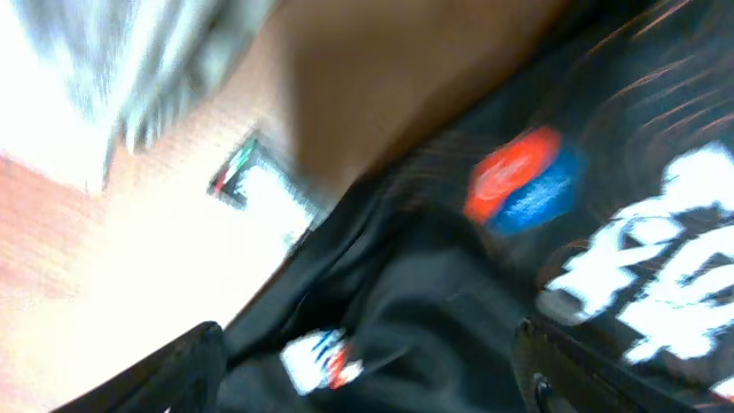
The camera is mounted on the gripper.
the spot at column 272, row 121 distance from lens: 6 inches.
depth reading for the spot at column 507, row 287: 7 inches.
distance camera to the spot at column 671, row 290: 7 inches.
